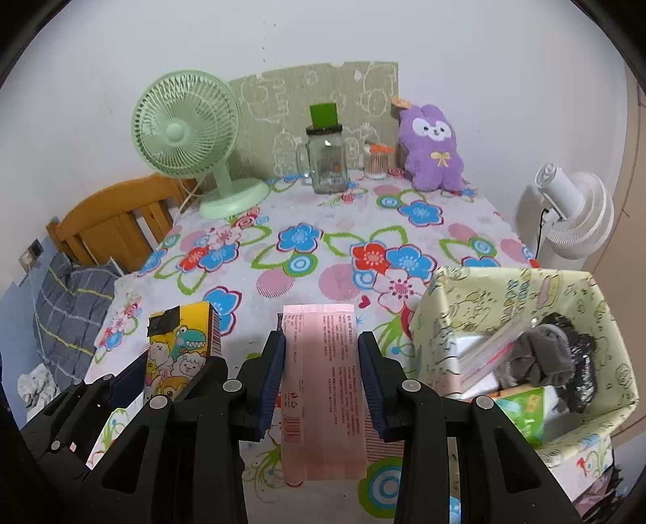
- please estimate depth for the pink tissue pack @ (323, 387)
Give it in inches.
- 4.2 inches.
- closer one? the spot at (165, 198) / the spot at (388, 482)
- The spot at (388, 482).
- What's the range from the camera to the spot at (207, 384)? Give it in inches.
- 4.4 inches.
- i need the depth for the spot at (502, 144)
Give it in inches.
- 19.1 inches.
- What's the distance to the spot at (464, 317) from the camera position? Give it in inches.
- 7.5 inches.
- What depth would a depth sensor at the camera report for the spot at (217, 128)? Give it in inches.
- 13.2 inches.
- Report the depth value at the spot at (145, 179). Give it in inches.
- 21.9 inches.
